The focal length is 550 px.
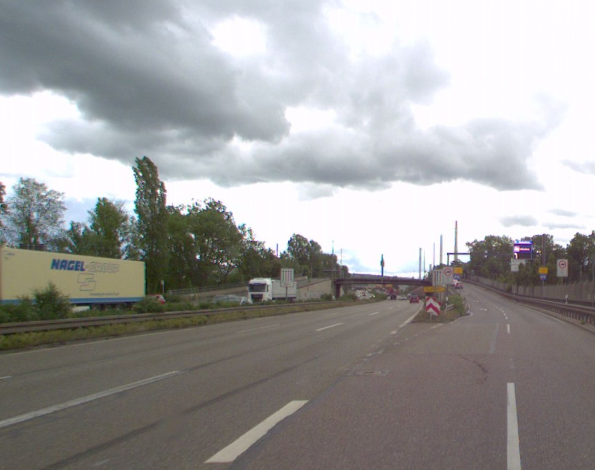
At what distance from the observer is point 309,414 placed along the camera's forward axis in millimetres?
6996

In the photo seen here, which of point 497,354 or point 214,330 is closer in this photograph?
point 497,354

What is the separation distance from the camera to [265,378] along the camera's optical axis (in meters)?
10.7

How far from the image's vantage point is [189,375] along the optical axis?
11545 millimetres

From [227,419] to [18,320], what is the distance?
14.8 meters

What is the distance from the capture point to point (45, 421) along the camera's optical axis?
25.8 ft

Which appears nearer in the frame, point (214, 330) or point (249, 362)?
point (249, 362)

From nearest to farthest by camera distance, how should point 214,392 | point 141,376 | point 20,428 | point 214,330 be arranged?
1. point 20,428
2. point 214,392
3. point 141,376
4. point 214,330

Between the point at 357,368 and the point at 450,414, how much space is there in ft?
15.4

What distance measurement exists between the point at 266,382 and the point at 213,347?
7.91 m

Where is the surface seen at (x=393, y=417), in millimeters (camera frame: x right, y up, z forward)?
(1150, -2173, 6500)

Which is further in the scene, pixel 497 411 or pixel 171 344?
pixel 171 344

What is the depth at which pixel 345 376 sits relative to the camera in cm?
1003

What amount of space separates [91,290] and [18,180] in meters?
32.3

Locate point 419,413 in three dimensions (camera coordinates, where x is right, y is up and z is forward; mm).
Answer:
(1496, -2181, 6590)

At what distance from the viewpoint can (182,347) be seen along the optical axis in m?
18.5

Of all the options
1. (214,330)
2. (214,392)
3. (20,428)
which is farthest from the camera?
(214,330)

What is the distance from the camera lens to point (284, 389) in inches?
358

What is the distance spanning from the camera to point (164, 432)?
6.60m

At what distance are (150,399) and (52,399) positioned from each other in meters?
1.67

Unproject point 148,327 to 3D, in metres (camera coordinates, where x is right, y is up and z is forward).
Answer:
(-5.81, -3.94, 26.33)

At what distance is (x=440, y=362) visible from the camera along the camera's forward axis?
1151cm

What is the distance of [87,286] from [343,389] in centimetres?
3343
